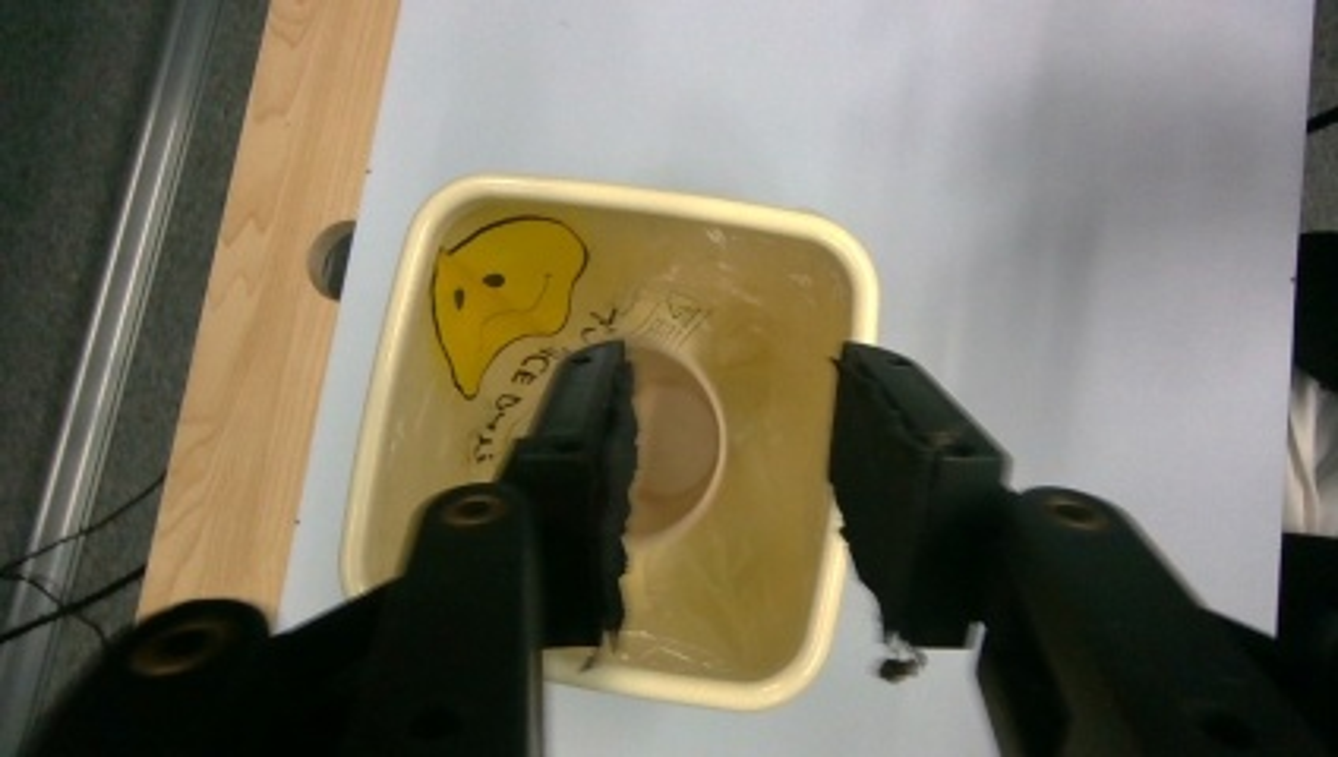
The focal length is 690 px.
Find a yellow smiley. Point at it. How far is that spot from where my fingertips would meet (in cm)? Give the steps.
Where the fingertips would meet: at (727, 424), depth ≈ 11.4 cm
Yellow smiley: at (506, 291), depth ≈ 26.7 cm
Ahead = object depth − fingertip depth = 26.7 − 11.4 = 15.3 cm
Right of the fingertips ≈ -7.3 cm
Down from the fingertips ≈ -4.2 cm
Total distance = √(ahead² + right² + down²) = √(15.3² + (-7.3)² + (-4.2)²) = 17.5 cm
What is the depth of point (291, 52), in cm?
43.2
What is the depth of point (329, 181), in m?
0.418
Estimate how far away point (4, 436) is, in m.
1.091
